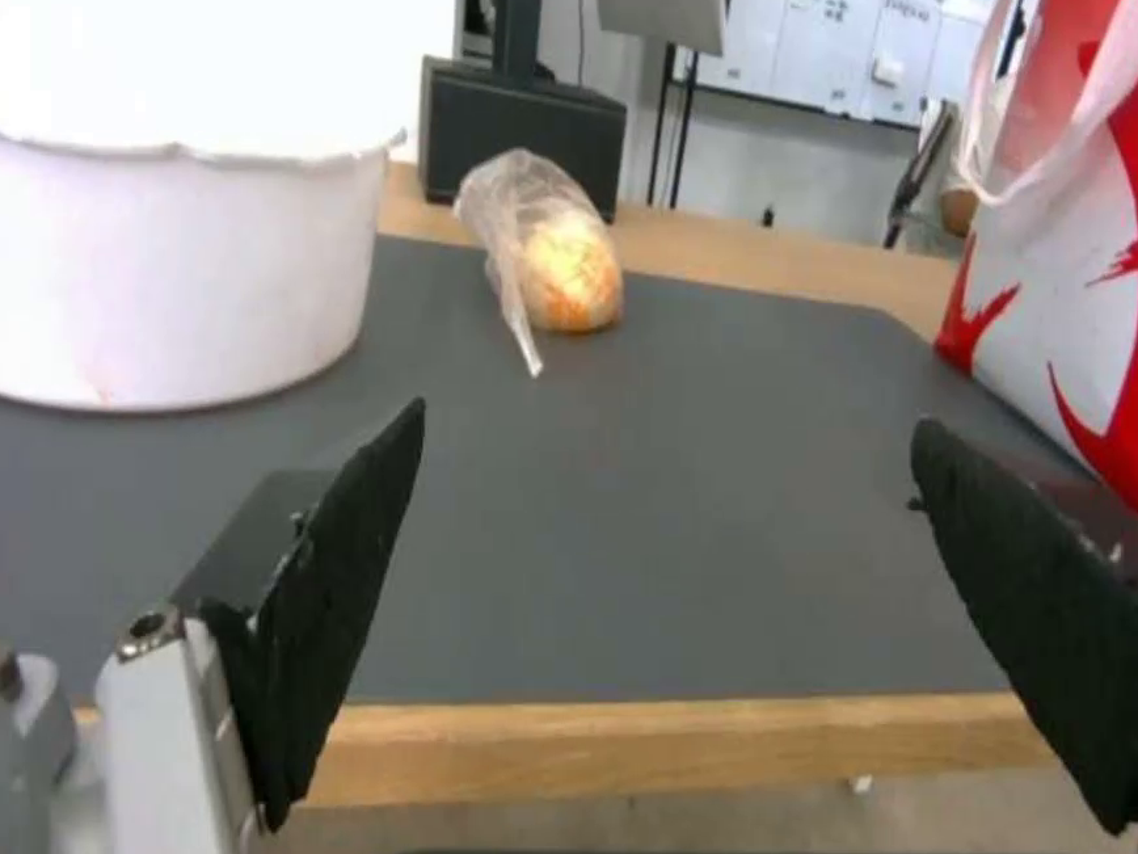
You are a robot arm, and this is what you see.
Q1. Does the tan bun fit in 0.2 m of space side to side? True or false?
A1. True.

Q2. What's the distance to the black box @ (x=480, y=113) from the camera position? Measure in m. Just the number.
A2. 0.622

